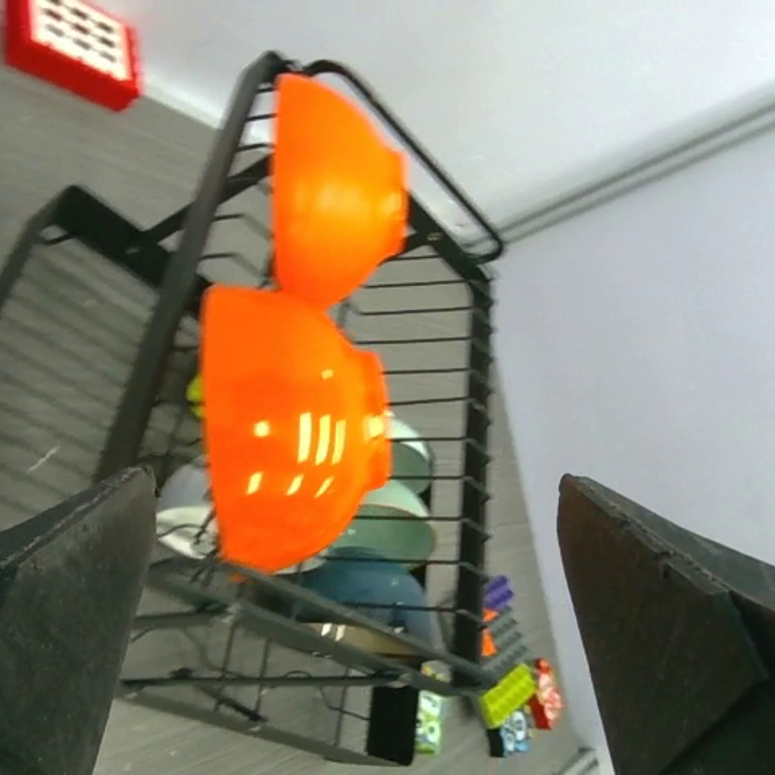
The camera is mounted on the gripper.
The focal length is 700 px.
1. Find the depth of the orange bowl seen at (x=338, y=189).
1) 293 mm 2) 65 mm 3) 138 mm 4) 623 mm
1
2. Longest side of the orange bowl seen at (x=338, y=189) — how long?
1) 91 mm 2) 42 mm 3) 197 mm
1
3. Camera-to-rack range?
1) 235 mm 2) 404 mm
1
